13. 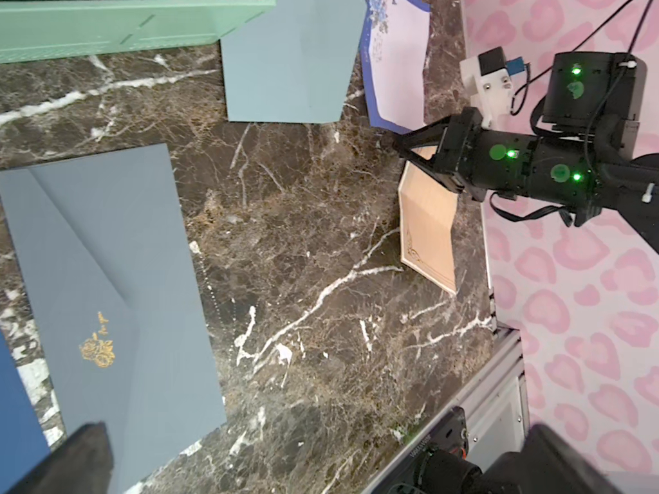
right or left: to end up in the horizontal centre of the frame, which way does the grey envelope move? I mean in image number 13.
right
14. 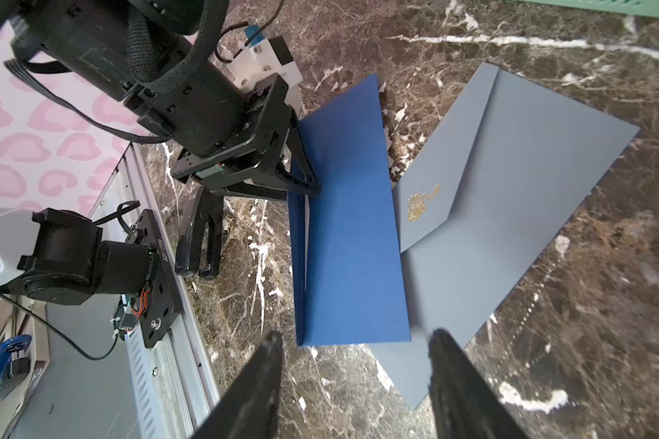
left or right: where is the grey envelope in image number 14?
right
